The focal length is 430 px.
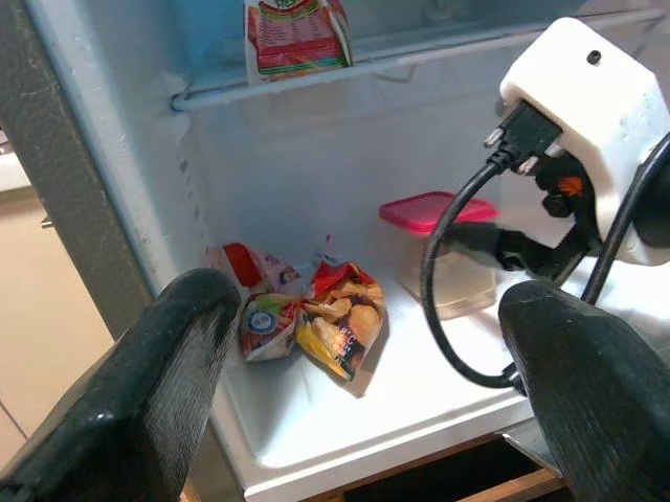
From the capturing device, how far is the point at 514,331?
9.4 cm

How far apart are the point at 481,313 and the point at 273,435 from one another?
0.524 feet

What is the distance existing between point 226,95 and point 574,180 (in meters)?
0.184

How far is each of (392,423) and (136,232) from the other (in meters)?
0.170

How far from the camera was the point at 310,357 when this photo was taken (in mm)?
283

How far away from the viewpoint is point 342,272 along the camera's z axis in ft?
0.985

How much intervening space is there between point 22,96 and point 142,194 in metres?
0.044

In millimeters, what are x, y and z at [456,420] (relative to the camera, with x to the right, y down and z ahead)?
(69, 97, 241)

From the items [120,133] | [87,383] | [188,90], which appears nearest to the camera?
[87,383]

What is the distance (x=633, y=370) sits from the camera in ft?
0.198

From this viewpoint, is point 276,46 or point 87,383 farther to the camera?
point 276,46

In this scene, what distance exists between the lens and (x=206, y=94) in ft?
0.801

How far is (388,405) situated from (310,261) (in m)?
0.124

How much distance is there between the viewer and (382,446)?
0.236m

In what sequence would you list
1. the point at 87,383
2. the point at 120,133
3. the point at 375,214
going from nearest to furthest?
the point at 87,383 → the point at 120,133 → the point at 375,214

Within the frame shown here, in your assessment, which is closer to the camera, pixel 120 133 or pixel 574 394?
pixel 574 394

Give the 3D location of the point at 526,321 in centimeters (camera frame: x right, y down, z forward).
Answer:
(4.0, 1.5, 8.9)

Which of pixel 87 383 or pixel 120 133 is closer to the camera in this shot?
pixel 87 383

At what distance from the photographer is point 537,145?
0.516 ft

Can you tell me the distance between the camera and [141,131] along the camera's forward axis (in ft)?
0.529

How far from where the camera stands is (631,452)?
0.193 ft

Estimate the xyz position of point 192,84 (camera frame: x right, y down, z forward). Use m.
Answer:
(-0.094, -0.109, 0.275)

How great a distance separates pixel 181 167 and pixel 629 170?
0.207 metres
